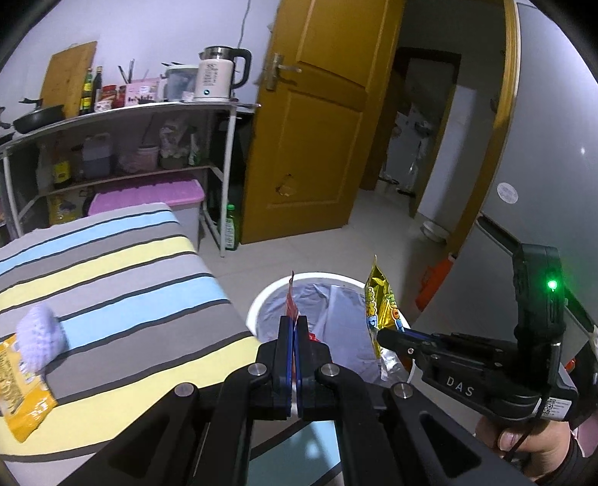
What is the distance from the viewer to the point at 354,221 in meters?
1.858

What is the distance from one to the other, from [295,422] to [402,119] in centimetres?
340.6

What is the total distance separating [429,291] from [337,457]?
1073mm

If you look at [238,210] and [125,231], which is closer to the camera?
[125,231]

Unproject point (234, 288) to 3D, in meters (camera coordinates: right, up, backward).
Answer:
(-0.275, -0.195, -0.970)

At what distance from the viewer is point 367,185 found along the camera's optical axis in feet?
9.168

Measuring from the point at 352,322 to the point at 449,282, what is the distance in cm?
38.0

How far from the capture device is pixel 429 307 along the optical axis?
2.072ft

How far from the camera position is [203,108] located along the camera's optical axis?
74.4cm

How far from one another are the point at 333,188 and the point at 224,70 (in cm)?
95.8

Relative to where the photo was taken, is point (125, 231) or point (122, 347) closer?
point (122, 347)

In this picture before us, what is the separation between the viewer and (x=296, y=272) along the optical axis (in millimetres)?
1154

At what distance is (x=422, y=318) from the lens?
655 mm

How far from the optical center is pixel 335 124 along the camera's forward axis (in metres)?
1.160

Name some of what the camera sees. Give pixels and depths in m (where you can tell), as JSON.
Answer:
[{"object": "grey plastic bag", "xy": [341, 315], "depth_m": 0.403}, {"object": "crinkled gold foil snack wrapper", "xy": [380, 299], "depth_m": 0.197}, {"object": "pale lilac knitted ball", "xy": [42, 334]}, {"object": "flat orange-yellow snack packet", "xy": [21, 391]}, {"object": "thin red foil sauce packet", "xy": [291, 299]}]

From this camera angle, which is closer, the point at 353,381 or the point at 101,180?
the point at 353,381

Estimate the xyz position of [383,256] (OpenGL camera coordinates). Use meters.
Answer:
(0.557, -0.083, -1.486)

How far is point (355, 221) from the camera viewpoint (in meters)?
1.846
